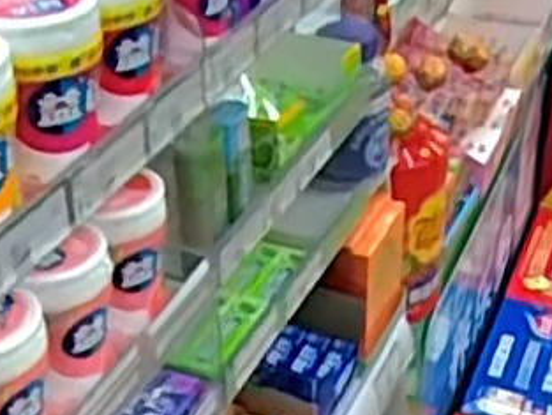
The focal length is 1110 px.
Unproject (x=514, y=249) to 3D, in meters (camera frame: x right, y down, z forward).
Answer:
(0.386, 0.069, 1.816)

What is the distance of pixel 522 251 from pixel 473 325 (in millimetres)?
290

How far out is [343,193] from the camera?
0.874 metres

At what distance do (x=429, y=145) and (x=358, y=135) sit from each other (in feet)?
0.855

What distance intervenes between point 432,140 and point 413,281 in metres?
0.142

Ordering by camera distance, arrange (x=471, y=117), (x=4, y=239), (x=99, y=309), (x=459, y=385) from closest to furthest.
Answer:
(x=4, y=239) → (x=99, y=309) → (x=471, y=117) → (x=459, y=385)

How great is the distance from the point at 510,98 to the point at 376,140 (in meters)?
0.665

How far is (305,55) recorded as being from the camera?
32.28 inches

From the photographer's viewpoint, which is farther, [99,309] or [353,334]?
[353,334]

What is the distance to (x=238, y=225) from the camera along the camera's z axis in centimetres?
64.6

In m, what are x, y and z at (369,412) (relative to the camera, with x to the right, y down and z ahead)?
(0.079, 0.172, 0.941)

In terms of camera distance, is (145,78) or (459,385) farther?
(459,385)

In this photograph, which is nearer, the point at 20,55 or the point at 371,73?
the point at 20,55

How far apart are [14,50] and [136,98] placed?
9.2cm

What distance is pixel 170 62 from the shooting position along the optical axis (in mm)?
561

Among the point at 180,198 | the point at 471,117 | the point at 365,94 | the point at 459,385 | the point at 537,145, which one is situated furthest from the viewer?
the point at 537,145

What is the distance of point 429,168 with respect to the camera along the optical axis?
110.4 cm

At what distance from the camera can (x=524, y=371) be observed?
5.288 feet

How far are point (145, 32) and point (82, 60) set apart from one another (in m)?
0.059

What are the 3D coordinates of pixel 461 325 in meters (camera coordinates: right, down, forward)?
(0.257, 0.164, 1.553)

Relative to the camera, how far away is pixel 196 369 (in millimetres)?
664

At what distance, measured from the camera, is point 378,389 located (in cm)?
96.0

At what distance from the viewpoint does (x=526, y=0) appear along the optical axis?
69.81 inches
